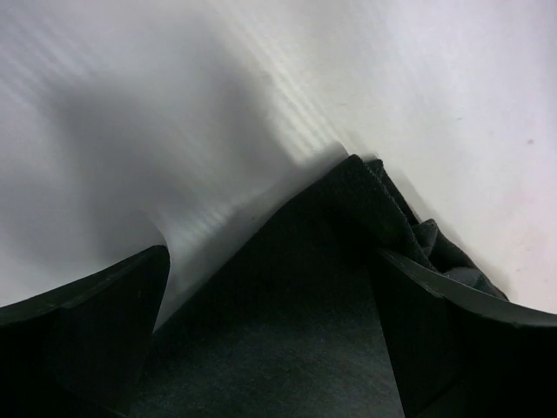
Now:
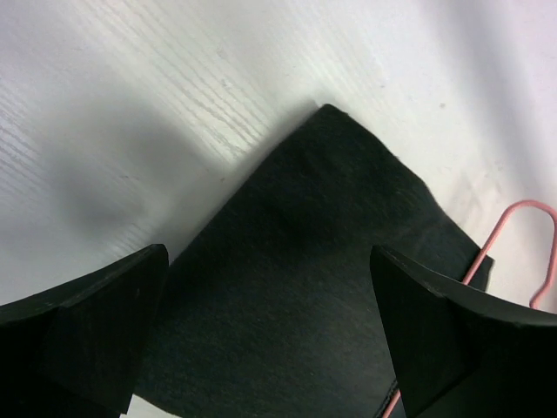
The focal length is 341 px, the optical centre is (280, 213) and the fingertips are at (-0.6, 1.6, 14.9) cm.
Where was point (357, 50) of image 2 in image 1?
[435, 74]
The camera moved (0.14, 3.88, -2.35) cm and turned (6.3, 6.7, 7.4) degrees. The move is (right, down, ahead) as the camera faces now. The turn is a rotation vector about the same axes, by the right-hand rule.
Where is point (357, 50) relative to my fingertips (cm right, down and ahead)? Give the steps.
In image 1: (435, 74)
Lens distortion: small
Without the rotation = (435, 74) rotated by (-6.3, -6.7, -7.4) degrees = (369, 106)
Parallax in y = 106 - 50 = 56 px
Pixels from centre = 106 - 213 = -107 px
Depth = (focal length × move down - pixels from centre × move ahead) / parallax = (341 × 3.88 - (-107) × (-2.35)) / 56 = (1323.08 - 251.45) / 56 = 1071.63 / 56 = 19.1 cm
Right of the camera ≈ 4.3 cm
Down from the camera ≈ -9.3 cm
Offset = (right, down, depth) - fingertips = (4.3, -9.3, 19.1) - (-0.6, 1.6, 14.9) = (4.9, -10.9, 4.2) cm
Would the fingertips close on that exact spot? no
